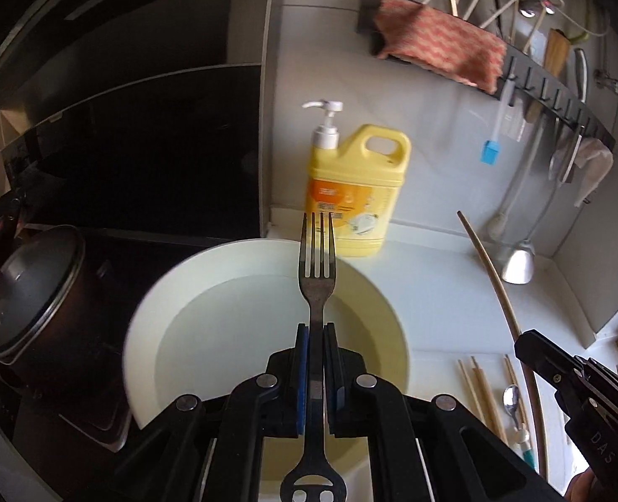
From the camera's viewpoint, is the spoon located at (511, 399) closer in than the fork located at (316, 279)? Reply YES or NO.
NO
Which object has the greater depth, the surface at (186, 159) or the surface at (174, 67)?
surface at (186, 159)
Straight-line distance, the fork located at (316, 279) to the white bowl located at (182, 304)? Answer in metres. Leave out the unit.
0.231
